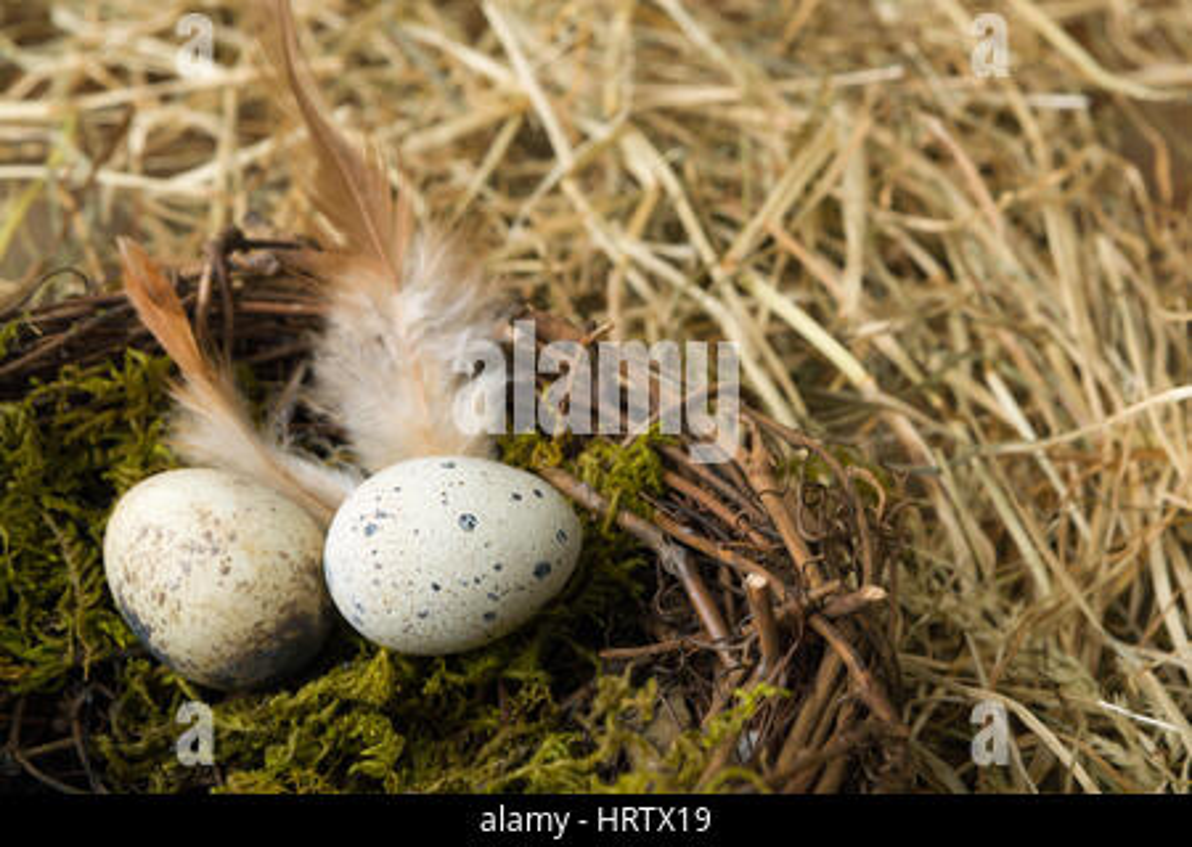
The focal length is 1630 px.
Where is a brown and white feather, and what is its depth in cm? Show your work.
Pixel: (221, 403)
Endpoints: (120, 239), (324, 522)
Size in pixels = √((324 − 120)² + (522 − 239)²) = 349 px
Physical size ≈ 4.8 cm
Depth = focal length × physical size / size in pixels = 1630 × 4.8 / 349 = 22.4 cm
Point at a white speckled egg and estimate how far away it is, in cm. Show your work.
Pixel: (448, 554)
Endpoints: (327, 578), (578, 528)
Size in pixels = √((578 − 327)² + (578 − 528)²) = 256 px
Physical size ≈ 3.1 cm
Depth = focal length × physical size / size in pixels = 1630 × 3.1 / 256 = 19.7 cm
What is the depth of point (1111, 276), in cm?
27.5
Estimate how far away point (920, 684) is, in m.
0.219
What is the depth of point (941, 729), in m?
0.215
